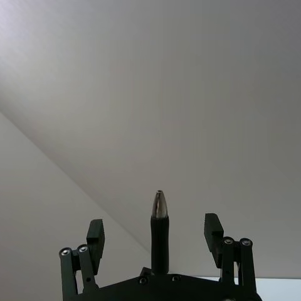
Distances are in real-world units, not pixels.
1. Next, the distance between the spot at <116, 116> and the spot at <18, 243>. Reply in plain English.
Straight-line distance, the spot at <116, 116> to the spot at <18, 243>: 0.527 metres.
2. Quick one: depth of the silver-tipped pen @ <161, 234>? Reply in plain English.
The camera is separated from the silver-tipped pen @ <161, 234> by 0.146 metres.
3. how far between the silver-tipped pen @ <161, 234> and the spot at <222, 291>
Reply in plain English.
The distance of the silver-tipped pen @ <161, 234> from the spot at <222, 291> is about 0.051 metres.
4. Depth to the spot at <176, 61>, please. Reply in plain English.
As far as I can tell, the spot at <176, 61> is 0.312 metres from the camera.
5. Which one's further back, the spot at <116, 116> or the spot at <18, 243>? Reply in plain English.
Seen from the camera, of the spot at <116, 116> and the spot at <18, 243> the further one is the spot at <18, 243>.
